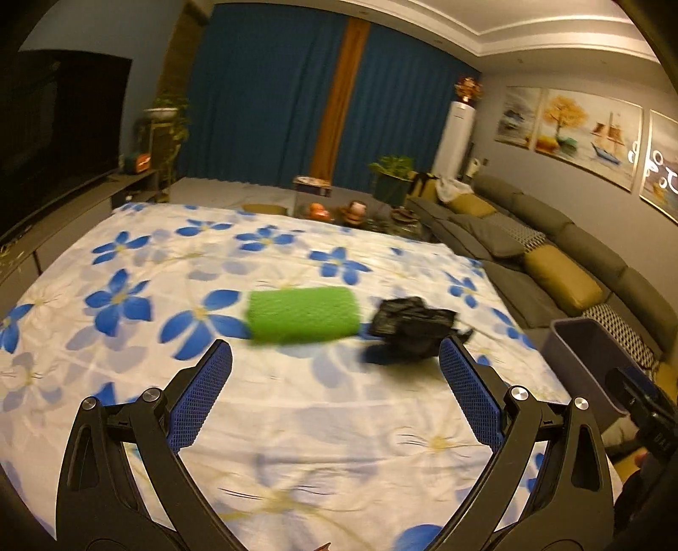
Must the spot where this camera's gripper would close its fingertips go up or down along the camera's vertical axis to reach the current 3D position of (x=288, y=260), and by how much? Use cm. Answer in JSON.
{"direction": "up", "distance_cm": 5.0}

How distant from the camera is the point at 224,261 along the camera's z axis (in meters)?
0.336

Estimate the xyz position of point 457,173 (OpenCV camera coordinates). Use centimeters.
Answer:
(156.2, -124.4, 292.4)

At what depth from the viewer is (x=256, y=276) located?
1.071 feet

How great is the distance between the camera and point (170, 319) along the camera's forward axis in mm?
224

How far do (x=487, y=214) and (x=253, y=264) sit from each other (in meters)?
2.330

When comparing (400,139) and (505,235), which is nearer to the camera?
(505,235)

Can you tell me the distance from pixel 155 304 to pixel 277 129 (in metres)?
2.997

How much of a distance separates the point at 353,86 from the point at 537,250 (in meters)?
2.615

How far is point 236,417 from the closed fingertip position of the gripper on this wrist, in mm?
114

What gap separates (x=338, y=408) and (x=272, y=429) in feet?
0.192

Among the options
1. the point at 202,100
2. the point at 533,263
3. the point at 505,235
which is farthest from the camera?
the point at 202,100

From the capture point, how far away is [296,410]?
18.4cm

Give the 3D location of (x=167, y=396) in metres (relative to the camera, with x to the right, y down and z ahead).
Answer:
(-0.055, 0.041, 0.064)

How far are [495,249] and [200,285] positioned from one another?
1.801m

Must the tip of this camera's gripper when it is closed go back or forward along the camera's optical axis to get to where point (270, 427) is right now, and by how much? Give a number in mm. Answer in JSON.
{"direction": "forward", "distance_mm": 35}

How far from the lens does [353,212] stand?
1.291 m

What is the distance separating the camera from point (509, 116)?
6.940ft

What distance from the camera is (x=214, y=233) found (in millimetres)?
396

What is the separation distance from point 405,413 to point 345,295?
5.79 inches

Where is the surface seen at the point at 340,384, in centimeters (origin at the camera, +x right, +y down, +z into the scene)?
(0.4, 10.3, 21.8)

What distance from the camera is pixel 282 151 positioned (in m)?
2.814

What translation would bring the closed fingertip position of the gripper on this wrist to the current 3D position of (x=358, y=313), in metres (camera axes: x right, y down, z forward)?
(0.024, 0.012, 0.150)

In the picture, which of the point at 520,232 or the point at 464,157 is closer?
the point at 520,232

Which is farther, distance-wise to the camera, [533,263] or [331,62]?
[331,62]

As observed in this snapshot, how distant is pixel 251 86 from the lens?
2320mm

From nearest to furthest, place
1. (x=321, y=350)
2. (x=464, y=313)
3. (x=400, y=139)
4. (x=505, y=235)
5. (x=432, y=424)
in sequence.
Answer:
(x=432, y=424) < (x=321, y=350) < (x=464, y=313) < (x=505, y=235) < (x=400, y=139)
